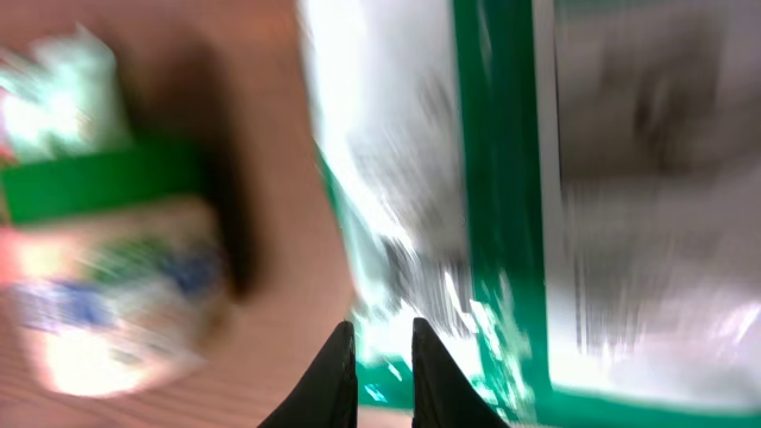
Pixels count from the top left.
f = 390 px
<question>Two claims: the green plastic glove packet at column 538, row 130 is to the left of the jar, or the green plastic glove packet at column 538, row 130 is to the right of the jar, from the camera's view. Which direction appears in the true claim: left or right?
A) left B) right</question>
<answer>B) right</answer>
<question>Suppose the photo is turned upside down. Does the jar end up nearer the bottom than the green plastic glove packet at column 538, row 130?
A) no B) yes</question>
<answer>A) no</answer>
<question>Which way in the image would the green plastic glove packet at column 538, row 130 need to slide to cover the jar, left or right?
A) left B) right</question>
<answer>A) left</answer>
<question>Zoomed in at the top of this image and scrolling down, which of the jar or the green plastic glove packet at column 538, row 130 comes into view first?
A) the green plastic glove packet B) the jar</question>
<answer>A) the green plastic glove packet</answer>
